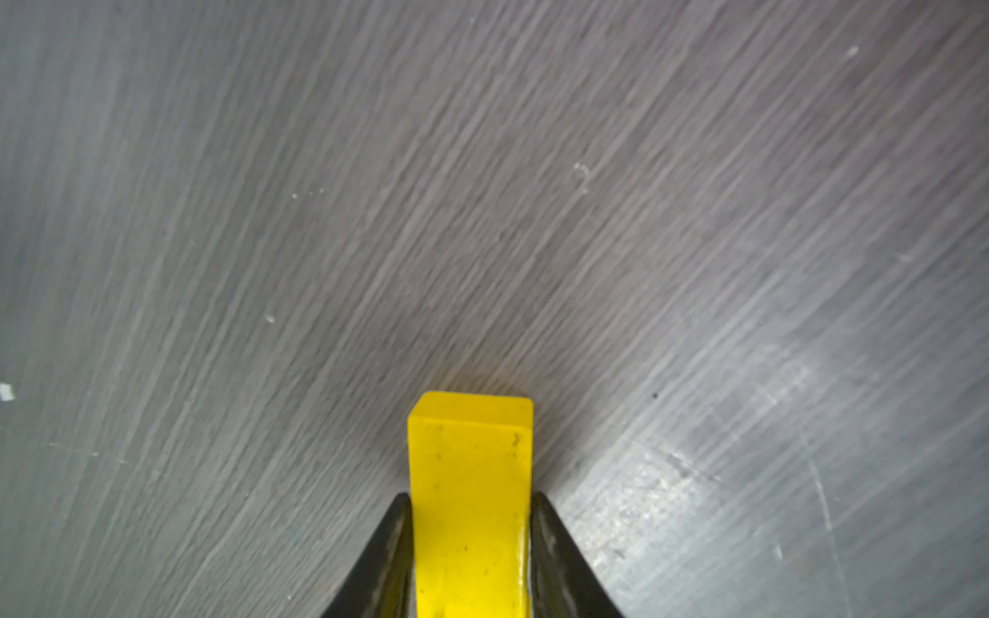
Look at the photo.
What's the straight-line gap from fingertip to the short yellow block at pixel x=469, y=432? The distance from the fingertips to the short yellow block is 1.1 inches.
